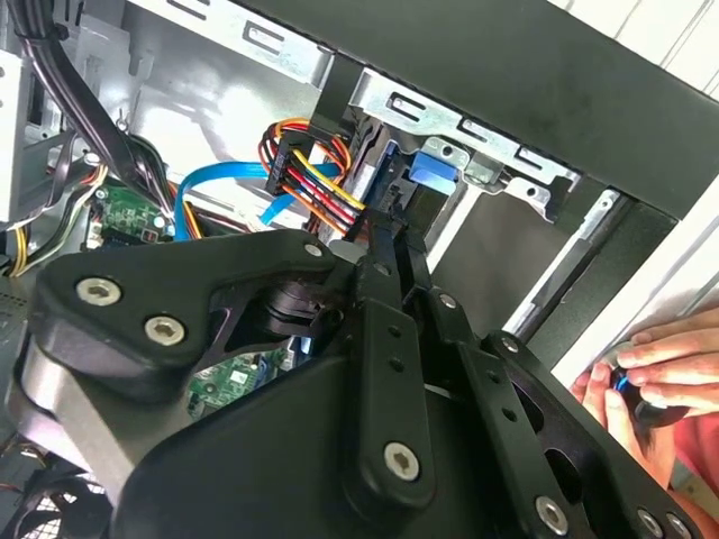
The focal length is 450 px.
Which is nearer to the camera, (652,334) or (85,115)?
(85,115)

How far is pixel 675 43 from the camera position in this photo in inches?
11.20

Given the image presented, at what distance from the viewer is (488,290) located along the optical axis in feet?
0.758

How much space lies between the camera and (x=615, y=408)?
0.374 m

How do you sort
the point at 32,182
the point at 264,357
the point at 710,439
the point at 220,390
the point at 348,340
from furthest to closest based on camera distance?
the point at 710,439 > the point at 220,390 > the point at 264,357 > the point at 32,182 > the point at 348,340

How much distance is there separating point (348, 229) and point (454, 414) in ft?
0.292

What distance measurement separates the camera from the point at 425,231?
0.585 feet

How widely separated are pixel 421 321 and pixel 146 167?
0.188 meters

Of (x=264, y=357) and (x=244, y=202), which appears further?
(x=264, y=357)

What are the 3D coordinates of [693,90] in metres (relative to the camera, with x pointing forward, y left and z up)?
(0.134, -0.103, 0.054)

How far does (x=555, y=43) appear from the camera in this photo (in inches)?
5.04

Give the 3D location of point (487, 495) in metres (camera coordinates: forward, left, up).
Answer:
(0.071, -0.021, -0.037)

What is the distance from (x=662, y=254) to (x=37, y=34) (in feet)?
1.381

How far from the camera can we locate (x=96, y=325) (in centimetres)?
6.4

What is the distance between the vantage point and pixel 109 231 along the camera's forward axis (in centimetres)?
32.1

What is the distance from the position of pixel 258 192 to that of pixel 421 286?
0.230 meters

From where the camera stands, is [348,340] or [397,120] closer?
[348,340]

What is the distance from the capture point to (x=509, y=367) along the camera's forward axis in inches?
4.39

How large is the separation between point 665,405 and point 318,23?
40.0 cm

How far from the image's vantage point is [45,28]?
0.157 meters

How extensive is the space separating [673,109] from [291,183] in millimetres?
128

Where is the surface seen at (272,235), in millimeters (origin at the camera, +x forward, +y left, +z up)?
(107, 20, 8)

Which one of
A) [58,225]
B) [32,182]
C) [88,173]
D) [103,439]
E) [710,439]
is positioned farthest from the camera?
[710,439]
